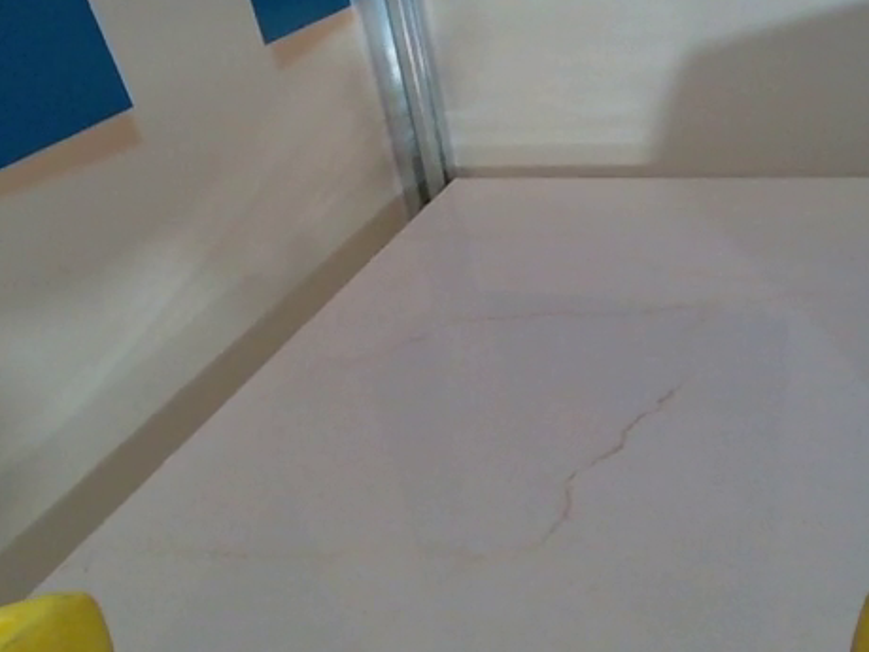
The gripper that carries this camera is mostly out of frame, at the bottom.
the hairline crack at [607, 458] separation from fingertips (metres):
0.20
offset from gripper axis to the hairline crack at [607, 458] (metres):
right by 0.05, down by 0.09
